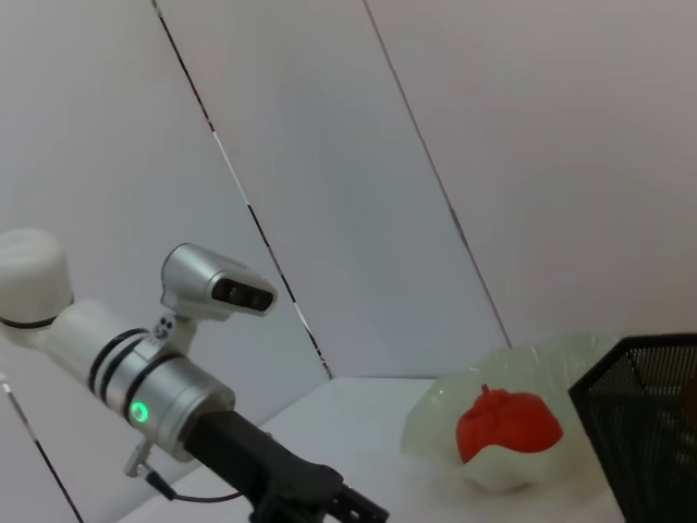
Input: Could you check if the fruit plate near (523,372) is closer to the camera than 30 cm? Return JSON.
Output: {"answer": false}
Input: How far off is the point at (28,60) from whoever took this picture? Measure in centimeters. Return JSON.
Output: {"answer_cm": 87.1}
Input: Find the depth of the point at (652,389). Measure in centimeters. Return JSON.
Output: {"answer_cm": 43.3}
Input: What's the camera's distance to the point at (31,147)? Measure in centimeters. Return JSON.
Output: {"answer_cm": 86.4}
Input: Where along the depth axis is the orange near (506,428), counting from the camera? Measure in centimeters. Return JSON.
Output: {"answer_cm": 52.5}
